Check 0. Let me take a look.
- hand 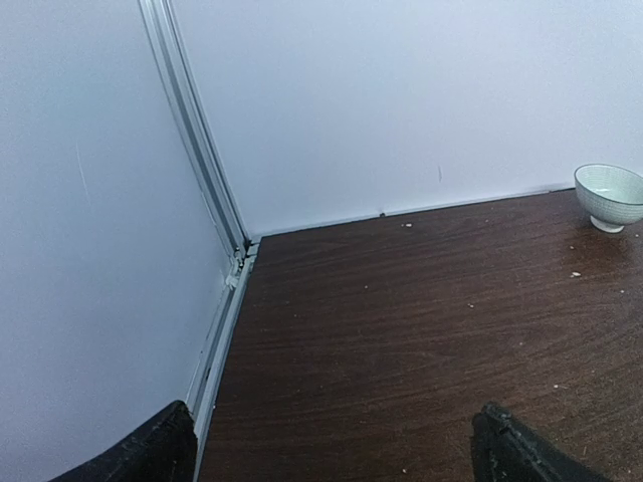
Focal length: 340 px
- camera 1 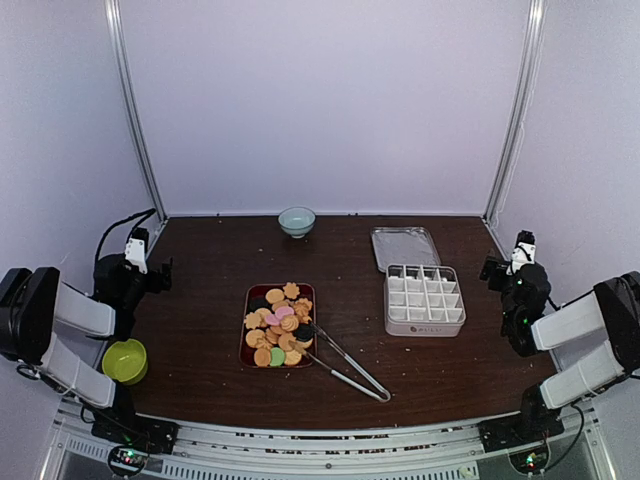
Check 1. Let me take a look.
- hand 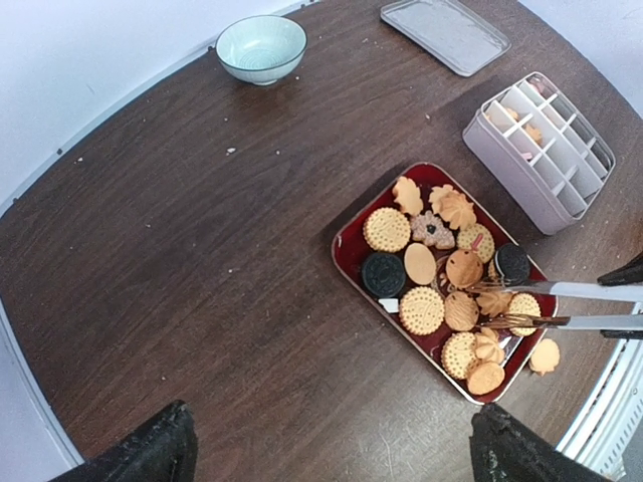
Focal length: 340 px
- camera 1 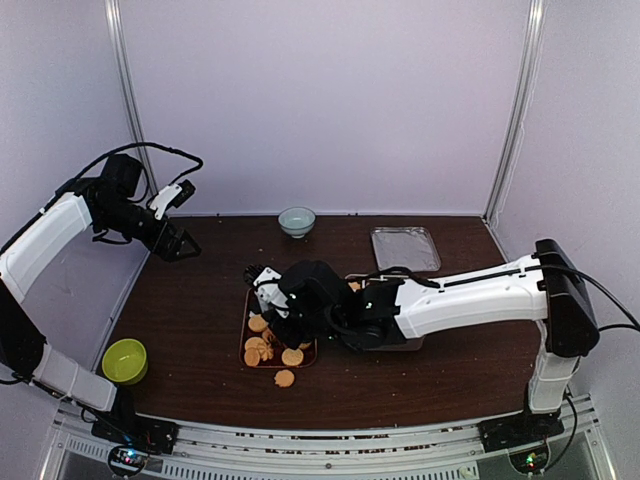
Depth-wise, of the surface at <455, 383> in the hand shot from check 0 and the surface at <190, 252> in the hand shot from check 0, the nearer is the surface at <455, 383> in the hand shot from check 0.
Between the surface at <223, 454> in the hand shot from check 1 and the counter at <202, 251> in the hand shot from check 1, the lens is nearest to the surface at <223, 454> in the hand shot from check 1.
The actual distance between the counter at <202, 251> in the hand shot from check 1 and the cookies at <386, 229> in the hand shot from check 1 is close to 0.191 m.
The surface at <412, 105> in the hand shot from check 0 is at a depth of 0.400 m.
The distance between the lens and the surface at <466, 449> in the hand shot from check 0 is 0.188 m.
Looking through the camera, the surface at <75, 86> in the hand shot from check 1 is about 0.319 m away.
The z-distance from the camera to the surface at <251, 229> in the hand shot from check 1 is 0.345 m.
